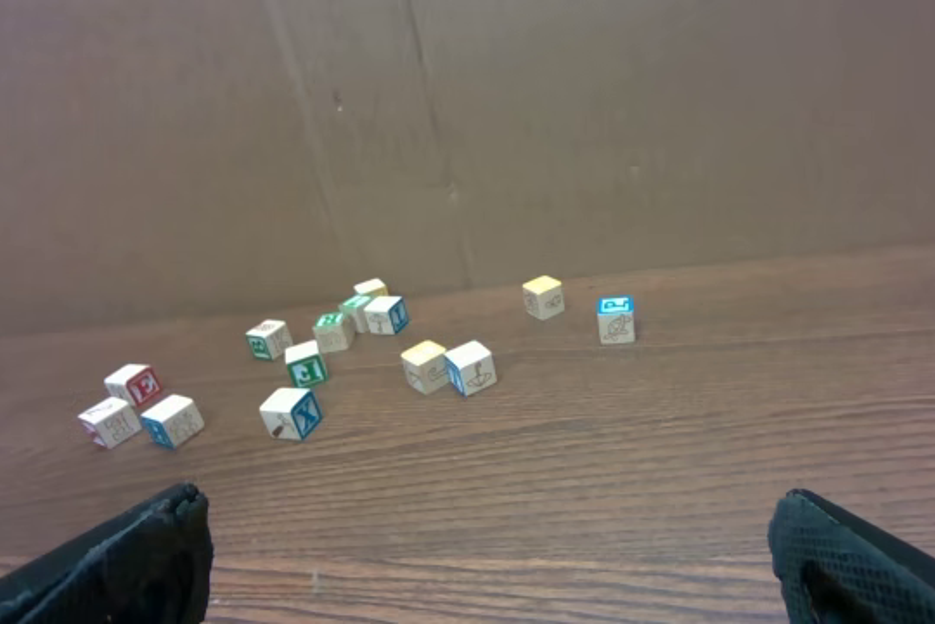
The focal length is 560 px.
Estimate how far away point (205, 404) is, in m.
0.523
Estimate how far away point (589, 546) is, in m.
0.305
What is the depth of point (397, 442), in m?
0.419
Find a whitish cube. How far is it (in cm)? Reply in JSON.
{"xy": [111, 423], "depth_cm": 47.7}
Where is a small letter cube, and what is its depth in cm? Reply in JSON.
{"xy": [615, 305], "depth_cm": 48.3}
